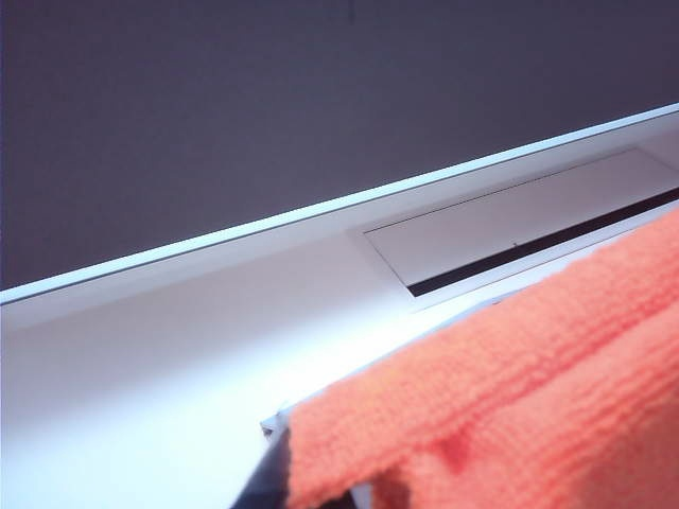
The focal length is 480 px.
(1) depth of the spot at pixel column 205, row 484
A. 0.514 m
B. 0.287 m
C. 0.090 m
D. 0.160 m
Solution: B
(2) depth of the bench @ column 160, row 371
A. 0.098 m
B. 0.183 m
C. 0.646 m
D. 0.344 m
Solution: D
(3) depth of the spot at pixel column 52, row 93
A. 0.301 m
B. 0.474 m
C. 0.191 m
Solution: A
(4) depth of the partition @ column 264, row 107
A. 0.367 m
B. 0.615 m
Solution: A
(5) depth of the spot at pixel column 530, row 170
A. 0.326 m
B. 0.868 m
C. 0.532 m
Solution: C
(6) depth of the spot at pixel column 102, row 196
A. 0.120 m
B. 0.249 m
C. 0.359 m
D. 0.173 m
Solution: C
